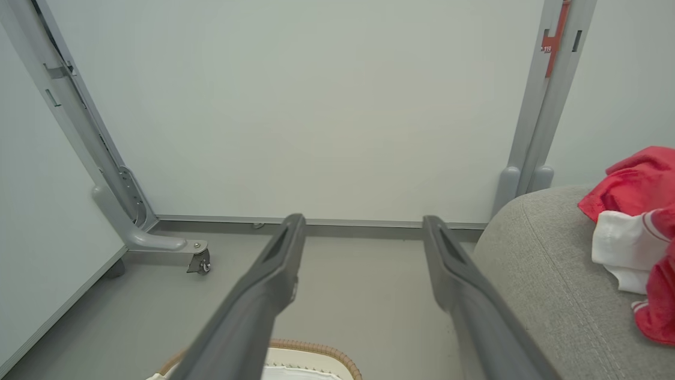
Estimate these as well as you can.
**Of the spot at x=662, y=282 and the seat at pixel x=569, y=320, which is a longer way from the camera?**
The seat at pixel x=569, y=320 sits farther back.

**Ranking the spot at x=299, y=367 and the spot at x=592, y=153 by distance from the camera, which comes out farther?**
That would be the spot at x=592, y=153.

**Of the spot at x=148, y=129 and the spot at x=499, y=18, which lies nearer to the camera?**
The spot at x=499, y=18 is nearer.

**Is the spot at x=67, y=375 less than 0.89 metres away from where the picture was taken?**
yes

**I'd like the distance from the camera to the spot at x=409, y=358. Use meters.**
The camera is 0.521 metres from the spot at x=409, y=358.

